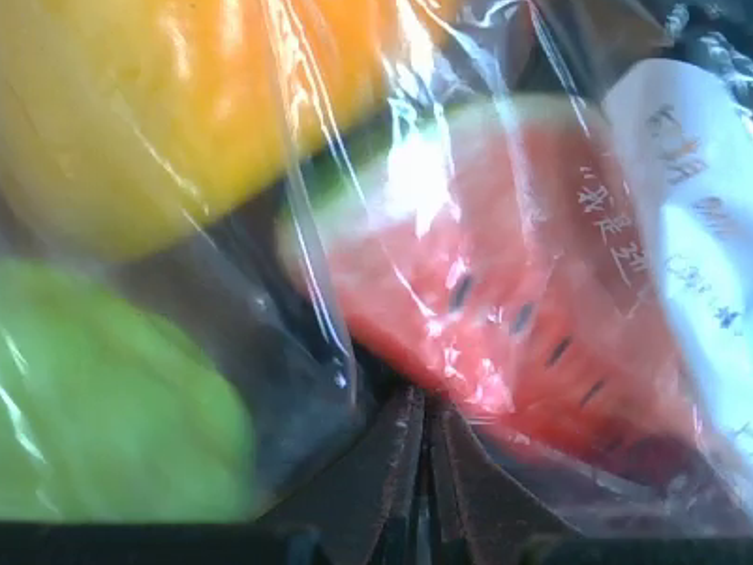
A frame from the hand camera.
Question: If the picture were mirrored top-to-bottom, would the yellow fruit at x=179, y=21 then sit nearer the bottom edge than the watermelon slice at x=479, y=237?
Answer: yes

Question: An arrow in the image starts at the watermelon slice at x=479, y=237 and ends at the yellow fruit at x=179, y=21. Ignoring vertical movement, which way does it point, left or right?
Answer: left

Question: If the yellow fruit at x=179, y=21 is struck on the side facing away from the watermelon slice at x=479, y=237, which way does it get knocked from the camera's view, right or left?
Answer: right

